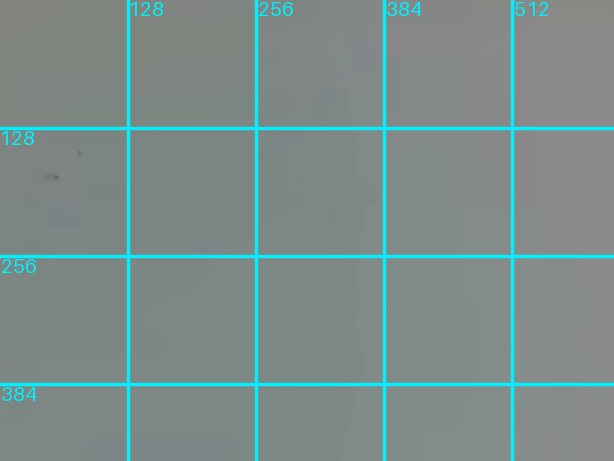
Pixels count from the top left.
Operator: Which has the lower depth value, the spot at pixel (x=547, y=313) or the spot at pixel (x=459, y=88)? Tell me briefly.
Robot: The spot at pixel (x=547, y=313) is in front.
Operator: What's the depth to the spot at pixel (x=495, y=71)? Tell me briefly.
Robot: That's 0.536m.
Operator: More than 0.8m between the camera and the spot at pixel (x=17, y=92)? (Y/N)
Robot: N
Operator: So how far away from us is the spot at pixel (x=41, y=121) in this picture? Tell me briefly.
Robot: Close to 0.505m.
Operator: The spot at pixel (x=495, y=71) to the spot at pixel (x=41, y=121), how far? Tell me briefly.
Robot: Somewhere around 0.167m.
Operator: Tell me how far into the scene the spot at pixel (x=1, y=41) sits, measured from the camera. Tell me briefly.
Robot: The camera is 0.534m from the spot at pixel (x=1, y=41).
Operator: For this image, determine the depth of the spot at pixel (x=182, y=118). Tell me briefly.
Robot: I'd say 0.509m.
